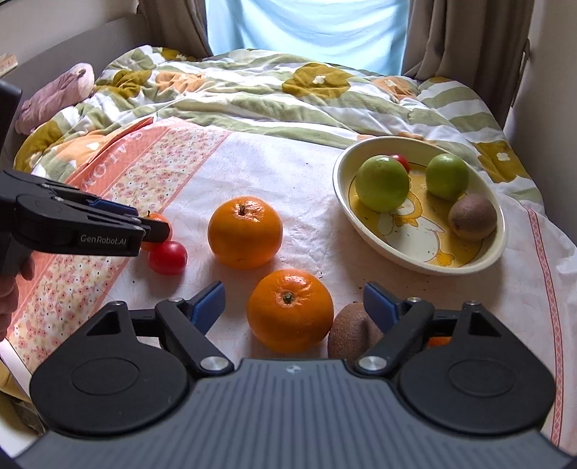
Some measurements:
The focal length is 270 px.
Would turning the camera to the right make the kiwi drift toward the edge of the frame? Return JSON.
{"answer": "no"}
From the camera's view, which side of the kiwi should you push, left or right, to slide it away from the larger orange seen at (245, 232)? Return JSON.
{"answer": "left"}
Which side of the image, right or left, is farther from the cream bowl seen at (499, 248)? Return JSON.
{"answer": "left"}
